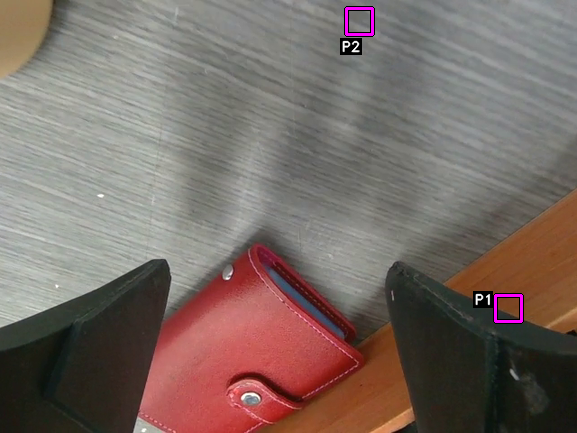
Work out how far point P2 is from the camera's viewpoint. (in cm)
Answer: 13.6 cm
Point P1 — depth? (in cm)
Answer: 14.6 cm
